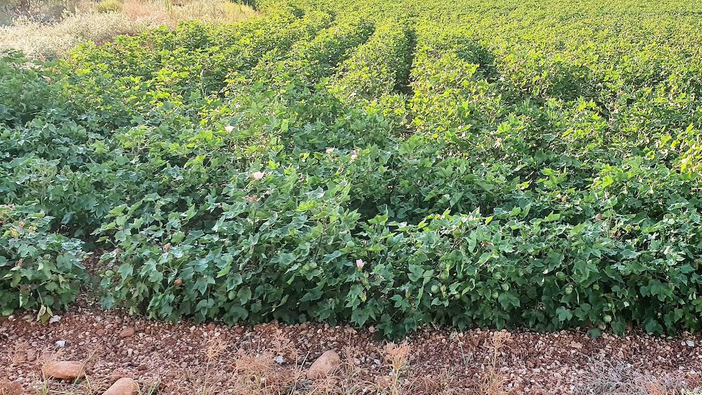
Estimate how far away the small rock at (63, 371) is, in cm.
307.6
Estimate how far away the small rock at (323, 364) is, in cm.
319.9
